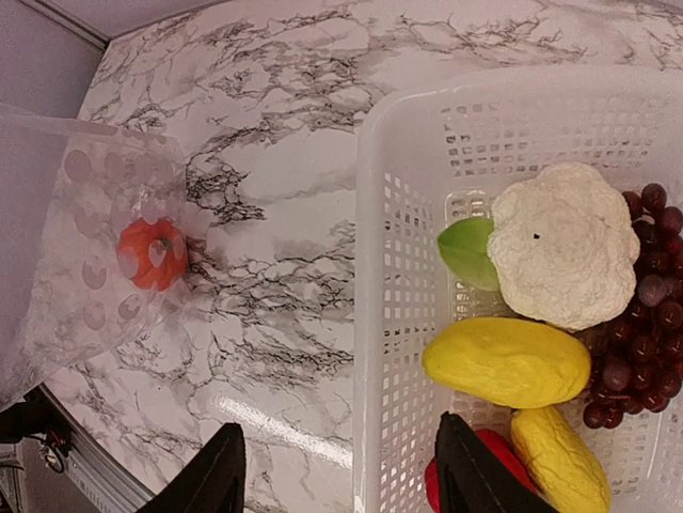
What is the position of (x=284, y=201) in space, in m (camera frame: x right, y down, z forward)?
(-0.047, -0.051, 0.357)

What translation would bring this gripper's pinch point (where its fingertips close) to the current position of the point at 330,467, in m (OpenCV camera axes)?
(-0.003, 0.144, 0.205)

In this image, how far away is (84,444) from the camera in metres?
0.447

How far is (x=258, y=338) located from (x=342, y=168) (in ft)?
0.591

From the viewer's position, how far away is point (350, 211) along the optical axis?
32.8 cm

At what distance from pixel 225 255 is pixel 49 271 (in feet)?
0.611

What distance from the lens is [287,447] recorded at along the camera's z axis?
317 millimetres

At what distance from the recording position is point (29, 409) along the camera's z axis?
459 millimetres

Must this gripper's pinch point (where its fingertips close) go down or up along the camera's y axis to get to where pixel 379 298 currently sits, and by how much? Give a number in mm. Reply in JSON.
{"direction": "up", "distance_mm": 27}

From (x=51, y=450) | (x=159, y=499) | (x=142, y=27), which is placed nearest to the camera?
(x=159, y=499)

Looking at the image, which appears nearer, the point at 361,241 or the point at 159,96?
the point at 361,241

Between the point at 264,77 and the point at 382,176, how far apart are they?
0.873 ft

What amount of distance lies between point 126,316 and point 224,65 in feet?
1.091

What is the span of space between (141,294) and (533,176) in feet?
1.198

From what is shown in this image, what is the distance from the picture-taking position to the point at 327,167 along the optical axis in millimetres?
344

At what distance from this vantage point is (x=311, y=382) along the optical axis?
1.044ft

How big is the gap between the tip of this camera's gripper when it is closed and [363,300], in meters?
0.112

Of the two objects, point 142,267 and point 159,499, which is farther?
point 142,267

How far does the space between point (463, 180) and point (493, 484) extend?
25.5 cm

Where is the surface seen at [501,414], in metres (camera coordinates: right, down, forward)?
(0.131, 0.124, 0.247)

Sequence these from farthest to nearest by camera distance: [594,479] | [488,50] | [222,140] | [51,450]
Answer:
[51,450] → [222,140] → [488,50] → [594,479]

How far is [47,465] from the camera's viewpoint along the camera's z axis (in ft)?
1.592

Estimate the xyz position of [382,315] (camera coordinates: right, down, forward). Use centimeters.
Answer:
(2.8, 3.5, 20.4)

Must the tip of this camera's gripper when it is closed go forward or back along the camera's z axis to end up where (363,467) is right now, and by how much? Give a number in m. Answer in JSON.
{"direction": "forward", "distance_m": 0.092}

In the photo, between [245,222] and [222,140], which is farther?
[222,140]

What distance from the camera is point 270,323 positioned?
34.3 centimetres

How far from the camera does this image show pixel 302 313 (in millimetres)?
331
